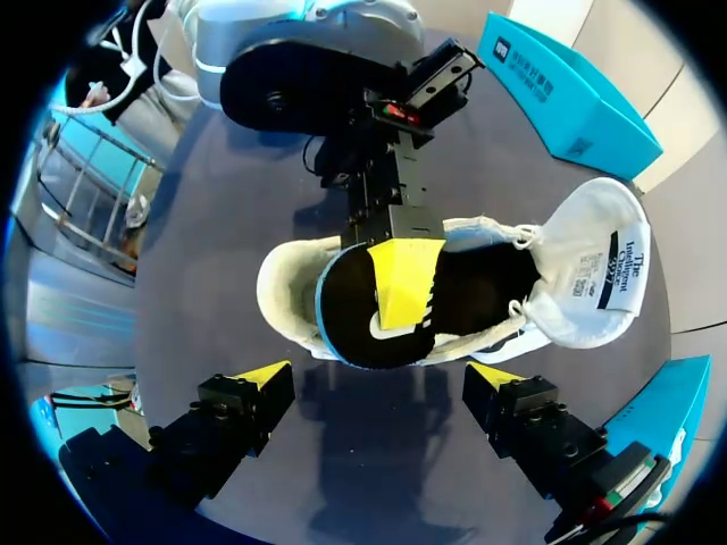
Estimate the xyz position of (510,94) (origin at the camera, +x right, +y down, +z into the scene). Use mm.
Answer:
(250, -352, 301)

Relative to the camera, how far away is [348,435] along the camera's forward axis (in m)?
0.183

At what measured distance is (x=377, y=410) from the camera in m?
0.189

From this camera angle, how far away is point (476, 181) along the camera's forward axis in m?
0.245

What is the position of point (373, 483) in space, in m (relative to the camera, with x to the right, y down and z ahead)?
(-0.006, 0.198, 0.170)

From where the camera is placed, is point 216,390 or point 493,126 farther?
point 493,126

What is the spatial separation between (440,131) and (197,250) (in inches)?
13.36

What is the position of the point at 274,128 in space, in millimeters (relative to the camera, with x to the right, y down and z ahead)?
(-57, -82, 102)

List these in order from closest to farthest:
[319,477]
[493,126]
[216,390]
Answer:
[216,390], [319,477], [493,126]

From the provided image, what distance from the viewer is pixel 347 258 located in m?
0.095

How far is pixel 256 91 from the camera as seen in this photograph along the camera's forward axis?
0.074 meters

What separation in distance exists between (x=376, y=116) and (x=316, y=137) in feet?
0.732

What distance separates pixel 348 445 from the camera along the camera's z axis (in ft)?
0.592

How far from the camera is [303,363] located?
19.8cm

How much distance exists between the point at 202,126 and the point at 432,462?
59.9 cm

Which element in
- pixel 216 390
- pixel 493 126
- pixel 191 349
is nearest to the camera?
pixel 216 390

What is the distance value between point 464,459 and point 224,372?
25.5 cm

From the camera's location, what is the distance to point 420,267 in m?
0.092

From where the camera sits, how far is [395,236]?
84 millimetres

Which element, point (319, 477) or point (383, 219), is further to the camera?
point (319, 477)

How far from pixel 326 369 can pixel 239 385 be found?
138 millimetres

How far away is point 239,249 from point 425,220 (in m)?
0.215

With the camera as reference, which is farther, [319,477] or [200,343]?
[200,343]
